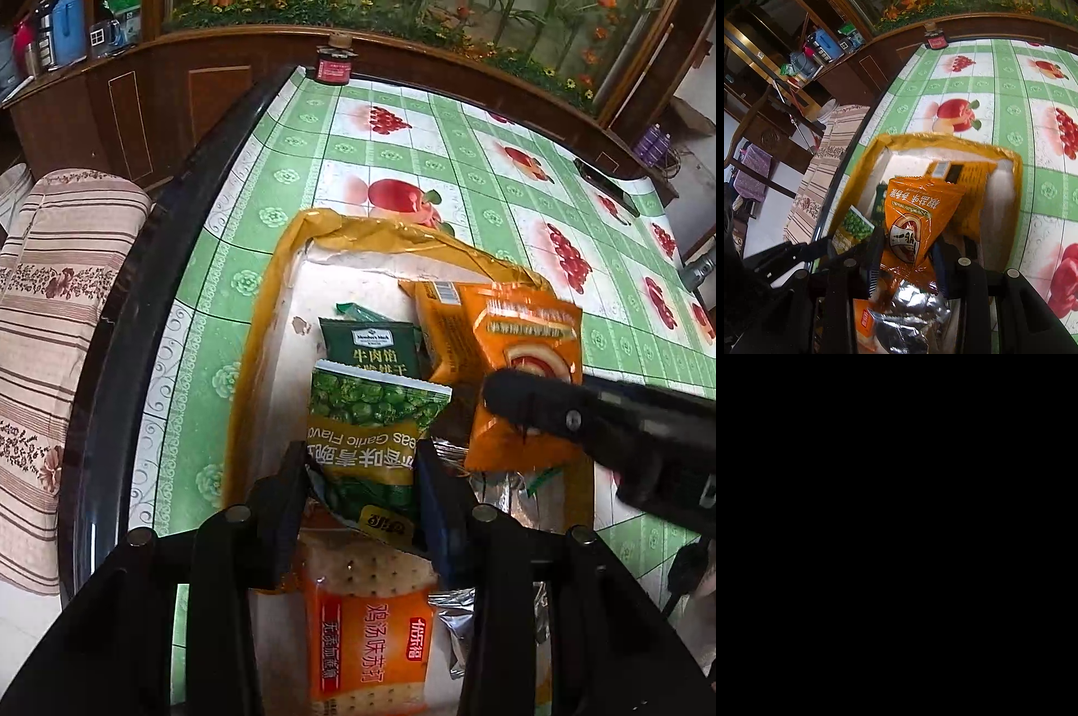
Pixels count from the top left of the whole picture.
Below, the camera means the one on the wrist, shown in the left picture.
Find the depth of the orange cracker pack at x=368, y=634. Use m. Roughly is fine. Its depth is about 0.11 m.
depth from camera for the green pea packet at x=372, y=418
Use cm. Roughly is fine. Estimated at 12 cm.
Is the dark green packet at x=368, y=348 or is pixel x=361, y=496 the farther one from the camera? the dark green packet at x=368, y=348
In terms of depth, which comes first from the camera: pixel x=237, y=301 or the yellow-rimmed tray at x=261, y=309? the yellow-rimmed tray at x=261, y=309
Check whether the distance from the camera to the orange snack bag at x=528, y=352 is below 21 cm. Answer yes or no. Yes
